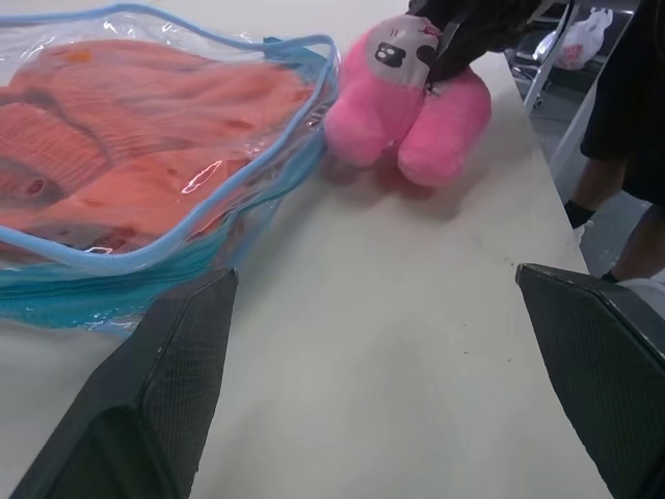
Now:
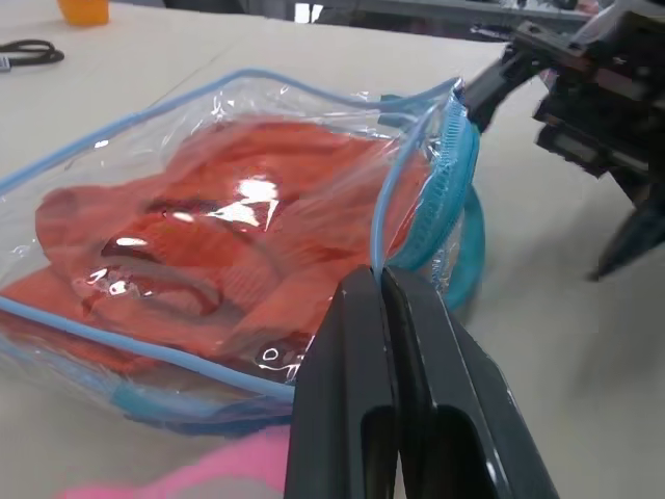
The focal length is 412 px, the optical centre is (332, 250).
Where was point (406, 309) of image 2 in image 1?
on the gripper
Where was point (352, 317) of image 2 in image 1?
on the gripper
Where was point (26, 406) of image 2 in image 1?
out of view
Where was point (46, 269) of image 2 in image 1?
out of view
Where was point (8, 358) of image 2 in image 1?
out of view
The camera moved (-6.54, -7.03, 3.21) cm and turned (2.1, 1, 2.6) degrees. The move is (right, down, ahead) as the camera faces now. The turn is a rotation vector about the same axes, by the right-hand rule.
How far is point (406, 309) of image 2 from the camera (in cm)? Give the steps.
Same point in image 1: it moves with the camera, so can't triangulate
Depth ≈ 7.2 cm
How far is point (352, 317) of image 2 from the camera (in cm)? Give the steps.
Same point in image 1: it moves with the camera, so can't triangulate
Depth ≈ 6.8 cm
